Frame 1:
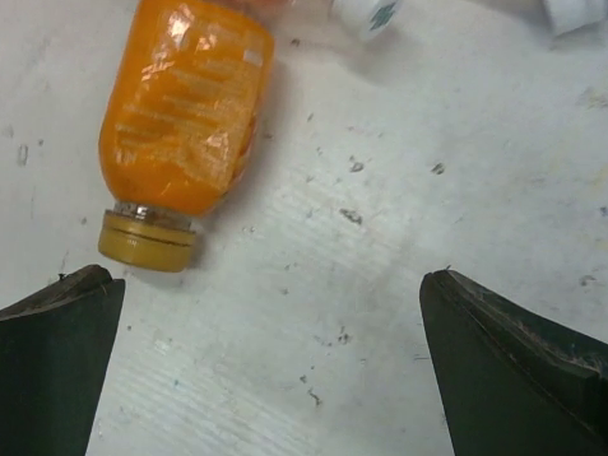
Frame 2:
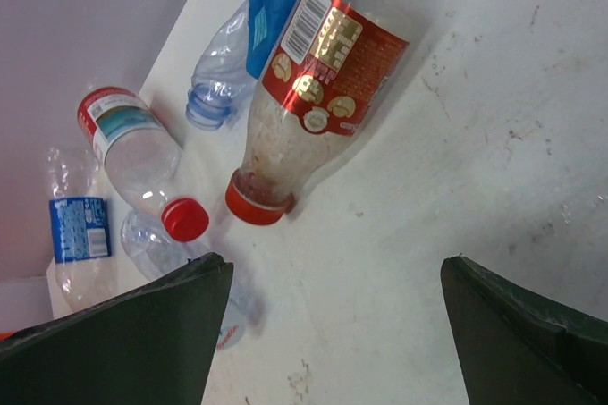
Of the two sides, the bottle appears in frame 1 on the left.
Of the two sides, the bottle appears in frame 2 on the left.
